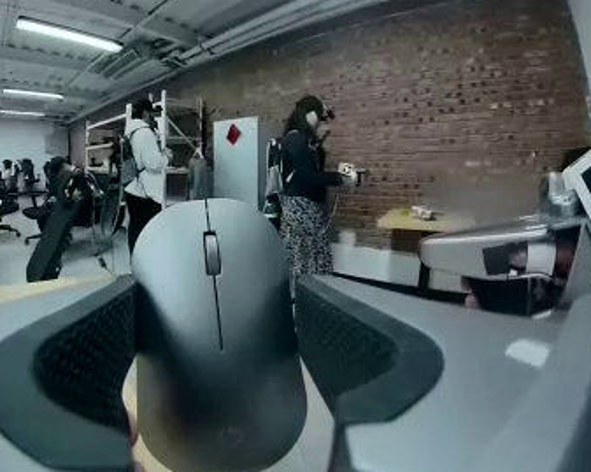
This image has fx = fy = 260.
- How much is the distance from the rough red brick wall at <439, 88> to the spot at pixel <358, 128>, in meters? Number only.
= 0.76
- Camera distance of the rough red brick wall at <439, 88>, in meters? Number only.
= 1.90
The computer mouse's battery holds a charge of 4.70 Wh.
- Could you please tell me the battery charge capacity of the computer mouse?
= 4.70 Wh
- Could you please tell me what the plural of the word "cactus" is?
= The plural of "cactus" is "cacti" or "cactuses".
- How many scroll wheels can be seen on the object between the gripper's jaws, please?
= One
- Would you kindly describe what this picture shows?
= A gripper with dark textured pads is around a grey computer mouse, while people wearing caps and backpacks stand in a workshop-like room with a brick wall.
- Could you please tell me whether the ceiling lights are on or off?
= They are on
